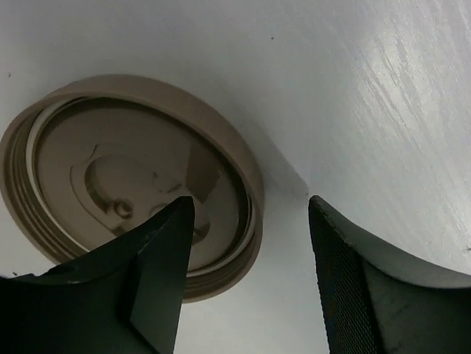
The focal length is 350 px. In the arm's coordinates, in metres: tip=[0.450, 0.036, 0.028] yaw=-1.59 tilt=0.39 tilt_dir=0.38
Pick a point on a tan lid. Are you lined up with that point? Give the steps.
Tan lid: pixel (127, 181)
Spot straight below the gripper: (248, 203)
Error right in the image ≈ -0.055 m
Error up in the image ≈ 0.006 m
Image right, in the arm's axes = (cos(yaw), sin(yaw)) = (cos(-1.59), sin(-1.59)) = (-0.019, -1.000)
Image up, in the arm's axes = (-sin(yaw), cos(yaw)) = (1.000, -0.019)
Move = error right × image right + error up × image up = -0.055 × (-0.019, -1.000) + 0.006 × (1.000, -0.019) = (0.007, 0.055) m
New position = tip + move = (0.450, 0.036) + (0.007, 0.055) = (0.457, 0.091) m
Distance to move = √(0.007² + 0.055²) = 0.055 m
Lined up (within 0.02 m)? 0.055 ≥ 0.02, so no
